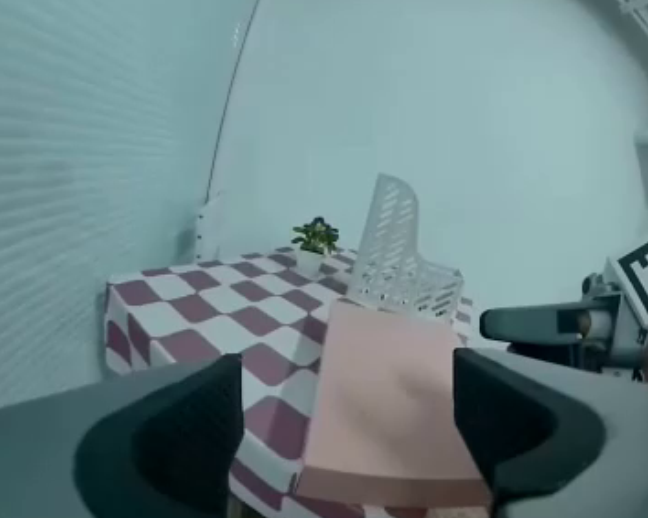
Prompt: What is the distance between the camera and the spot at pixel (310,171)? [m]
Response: Roughly 1.039 m.

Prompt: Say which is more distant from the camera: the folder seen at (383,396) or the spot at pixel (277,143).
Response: The spot at pixel (277,143) is farther.

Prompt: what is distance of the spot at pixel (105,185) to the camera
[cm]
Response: I'd say 40.9 cm.

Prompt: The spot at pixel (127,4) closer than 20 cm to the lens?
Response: No

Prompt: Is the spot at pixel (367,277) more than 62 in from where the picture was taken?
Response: No

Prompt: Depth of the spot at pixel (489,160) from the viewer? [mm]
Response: About 944 mm.

